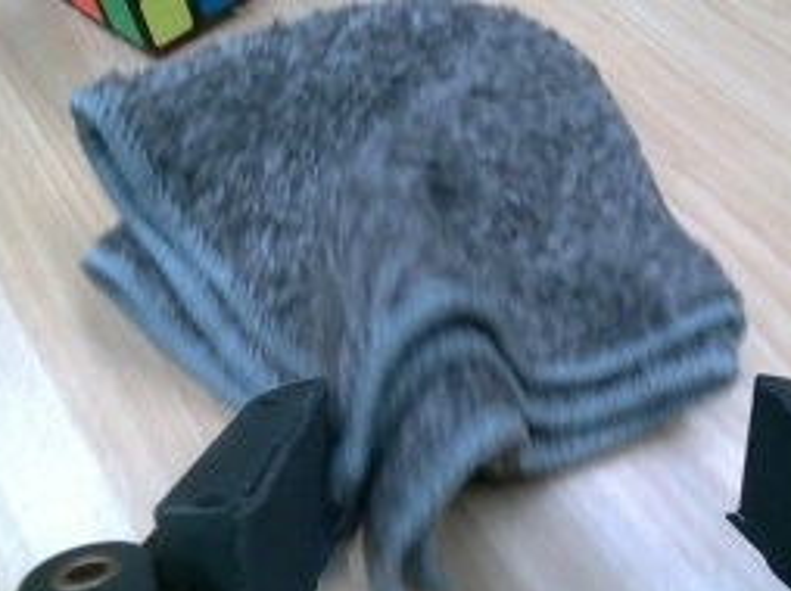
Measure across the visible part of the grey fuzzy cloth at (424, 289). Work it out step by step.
Real size ≈ 12.7 cm
Opposite edges: (250, 39), (549, 468)
Size in the image = sqrt((549 - 250)^2 + (468 - 39)^2) = 523 px
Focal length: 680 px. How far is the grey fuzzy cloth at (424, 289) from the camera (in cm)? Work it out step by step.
Depth = focal length * real size / size in the image = 680 * 12.7 / 523 = 16.5 cm
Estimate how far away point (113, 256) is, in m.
0.158
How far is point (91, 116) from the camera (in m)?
0.148
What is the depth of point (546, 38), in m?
0.189
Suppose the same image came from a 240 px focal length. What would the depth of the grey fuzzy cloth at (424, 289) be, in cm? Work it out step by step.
Depth = focal length * real size / size in the image = 240 * 12.7 / 523 = 5.8 cm
